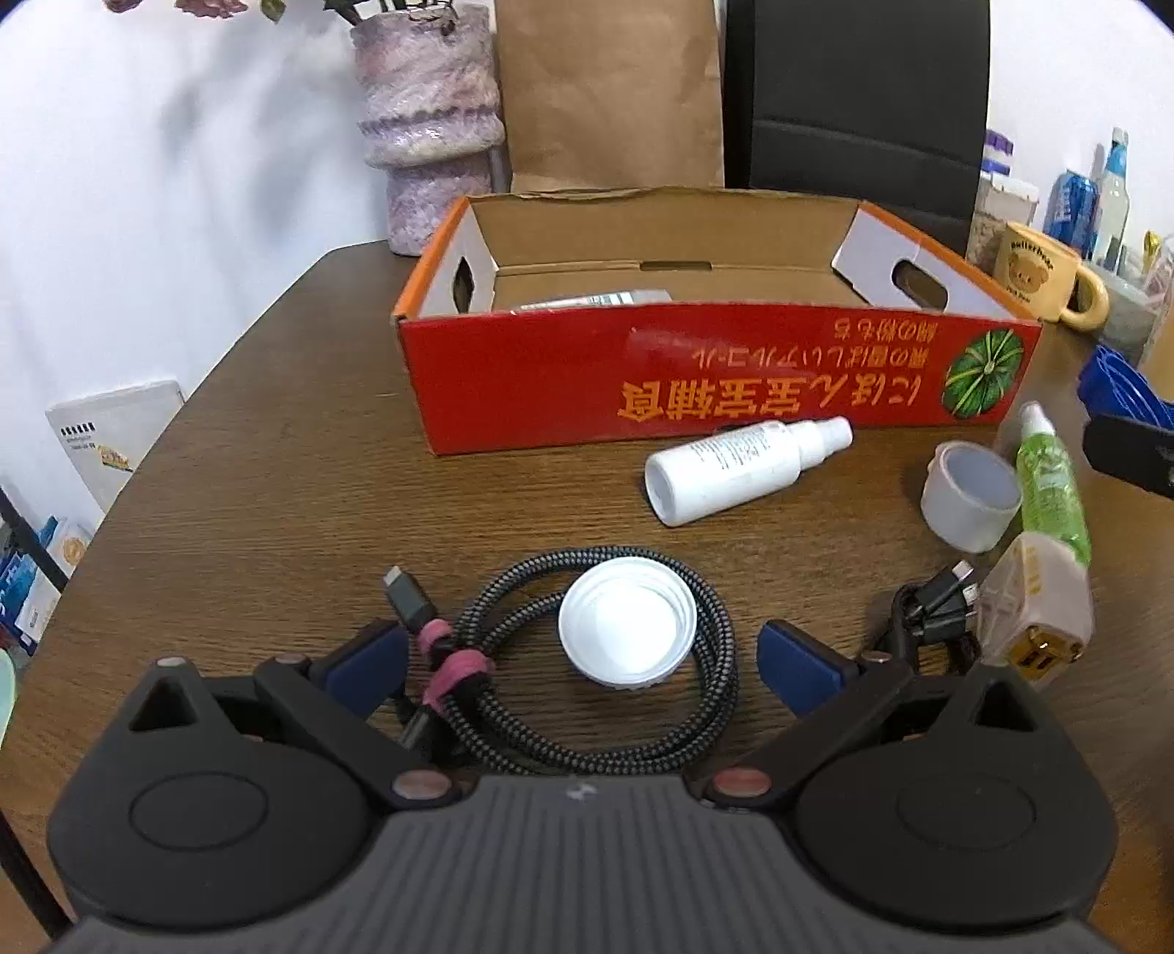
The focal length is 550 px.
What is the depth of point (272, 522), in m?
0.219
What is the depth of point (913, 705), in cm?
7.9
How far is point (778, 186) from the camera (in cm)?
41.4
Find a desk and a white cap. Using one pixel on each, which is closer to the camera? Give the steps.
Desk: pixel (294, 500), depth ≈ 22.9 cm
White cap: pixel (626, 632), depth ≈ 15.7 cm
Comparison: 15.7 < 22.9
Closer to the camera: white cap
